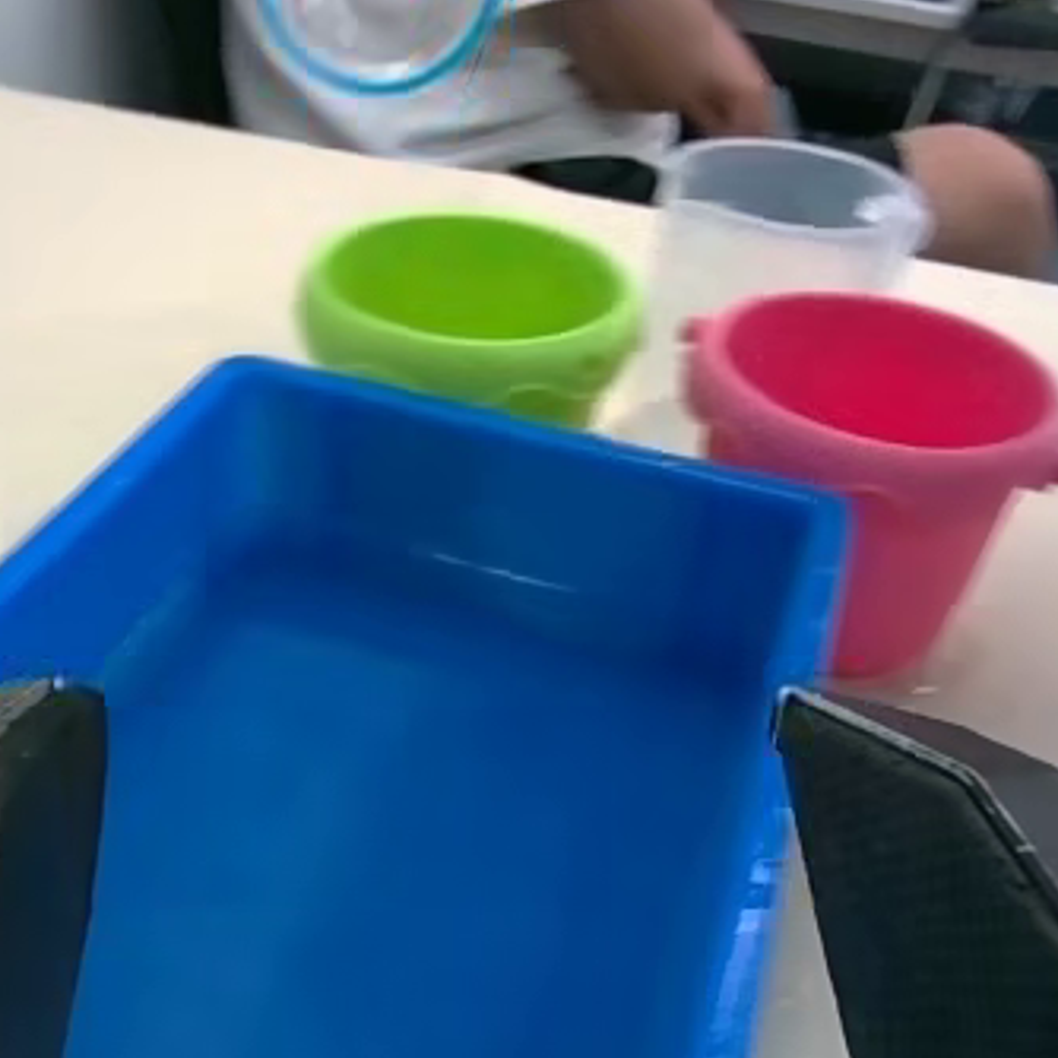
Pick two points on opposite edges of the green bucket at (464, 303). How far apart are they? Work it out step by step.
Real size ≈ 10.5 cm
Edge pixels: (313, 266), (636, 346)
Size in pixels = √((636 − 313)² + (346 − 266)²) = 333 px
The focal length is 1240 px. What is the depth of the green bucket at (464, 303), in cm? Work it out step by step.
Distance from the camera = focal length × real size ÷ size in pixels = 1240 × 10.5 ÷ 333 = 39.1 cm
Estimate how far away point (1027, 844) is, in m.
0.067
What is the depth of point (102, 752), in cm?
10.0
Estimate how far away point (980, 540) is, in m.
0.345
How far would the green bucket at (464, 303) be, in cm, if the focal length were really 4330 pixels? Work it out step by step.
Distance from the camera = focal length × real size ÷ size in pixels = 4330 × 10.5 ÷ 333 = 136.5 cm
